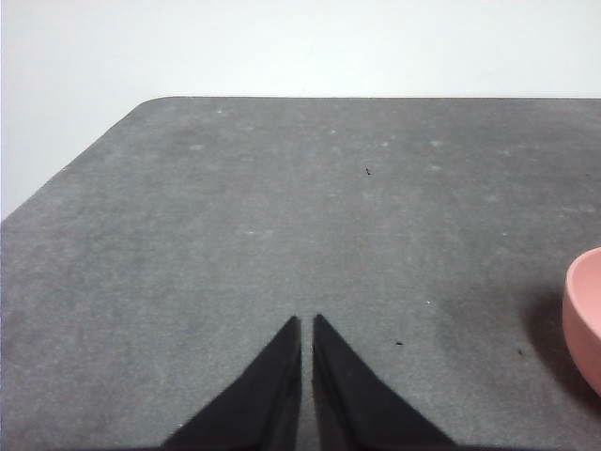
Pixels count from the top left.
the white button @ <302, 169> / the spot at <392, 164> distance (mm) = no white button visible
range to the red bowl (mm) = 211
